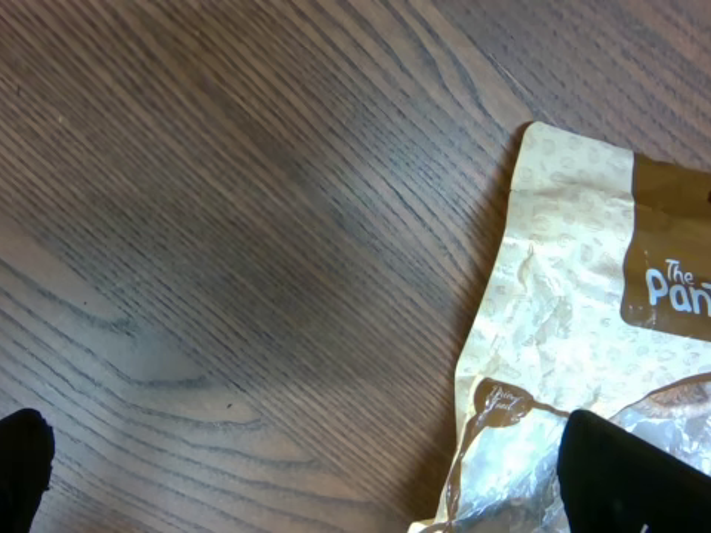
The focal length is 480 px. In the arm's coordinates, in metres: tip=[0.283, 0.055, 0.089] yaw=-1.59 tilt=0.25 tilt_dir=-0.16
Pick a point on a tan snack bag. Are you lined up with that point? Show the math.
Tan snack bag: pixel (619, 332)
Going straight down, the gripper lands at: (288, 299)
Offset right in the picture: about 0.137 m
Offset up in the picture: about -0.014 m
Picture right, in the arm's axes = (cos(yaw), sin(yaw)) = (cos(-1.59), sin(-1.59)) = (-0.019, -1.000)
Picture up, in the arm's axes = (-sin(yaw), cos(yaw)) = (1.000, -0.019)
Move = offset right * picture right + offset up * picture up = 0.137 * (-0.019, -1.000) + (-0.014) * (1.000, -0.019) = (-0.017, -0.137) m
Goal = tip + move = (0.283, 0.055) + (-0.017, -0.137) = (0.266, -0.082) m
Length of the move = sqrt((-0.017)^2 + (-0.137)^2) = 0.138 m
Lined up (within 0.02 m)? 0.138 >= 0.02, so no
